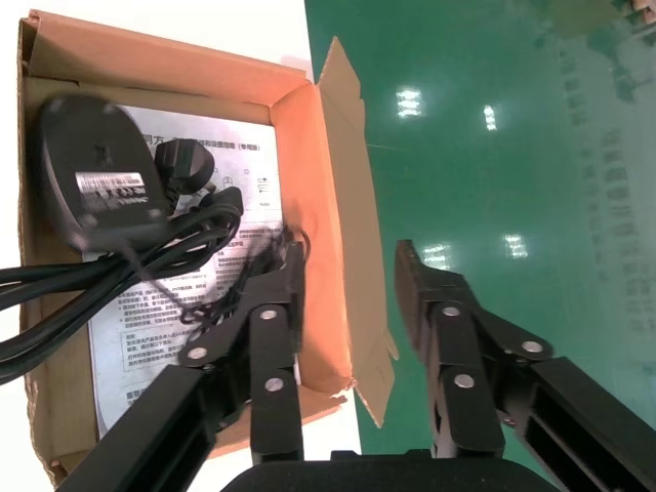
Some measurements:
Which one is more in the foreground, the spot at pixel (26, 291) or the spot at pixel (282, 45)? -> The spot at pixel (26, 291) is nearer.
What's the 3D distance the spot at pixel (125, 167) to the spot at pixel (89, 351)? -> They're about 10.9 centimeters apart.
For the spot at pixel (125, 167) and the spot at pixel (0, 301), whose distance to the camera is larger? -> My answer is the spot at pixel (125, 167).
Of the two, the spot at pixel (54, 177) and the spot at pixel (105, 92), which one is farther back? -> The spot at pixel (105, 92).
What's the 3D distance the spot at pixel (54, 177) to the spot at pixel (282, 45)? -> It comes to 24.9 centimeters.
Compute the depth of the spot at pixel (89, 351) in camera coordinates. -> Depth: 25.6 centimeters.
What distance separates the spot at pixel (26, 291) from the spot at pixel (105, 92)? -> It's about 14.7 centimeters.
